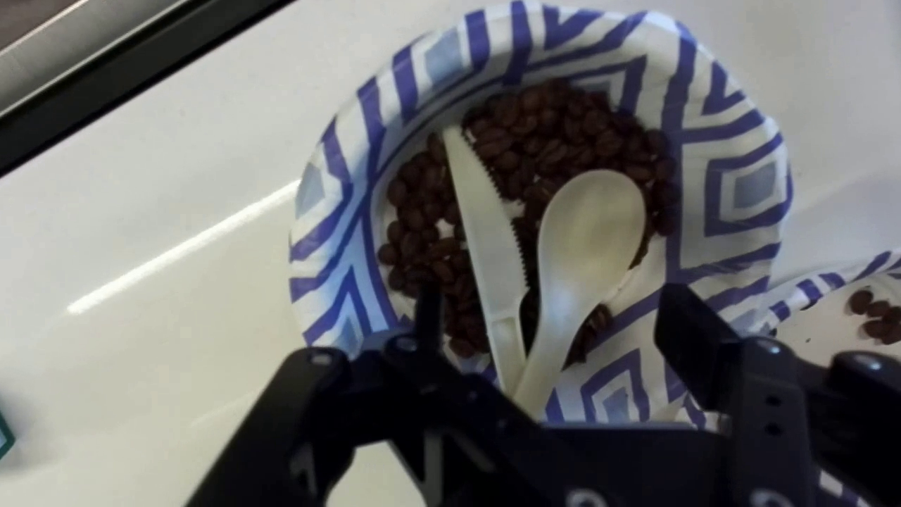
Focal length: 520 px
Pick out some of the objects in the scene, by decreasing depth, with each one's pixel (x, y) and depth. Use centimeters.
- brown coffee bean: [876, 328]; 22.0 cm
- brown coffee bean: [878, 308]; 21.7 cm
- brown coffee bean: [859, 303]; 21.4 cm
- brown coffee bean: [461, 348]; 19.4 cm
- brown coffee bean: [396, 280]; 18.4 cm
- brown coffee bean: [431, 234]; 18.0 cm
- brown coffee bean: [452, 215]; 17.9 cm
- brown coffee bean: [387, 254]; 17.8 cm
- brown coffee bean: [411, 245]; 17.7 cm
- brown coffee bean: [395, 230]; 17.7 cm
- white plastic spoon: [591, 231]; 17.6 cm
- white plastic knife: [498, 270]; 17.3 cm
- brown coffee bean: [640, 174]; 17.1 cm
- brown coffee bean: [664, 167]; 17.1 cm
- brown coffee bean: [507, 161]; 16.9 cm
- brown coffee bean: [397, 190]; 16.8 cm
- brown coffee bean: [436, 147]; 16.6 cm
- brown coffee bean: [608, 143]; 16.6 cm
- patterned paper bowl: [733, 177]; 15.6 cm

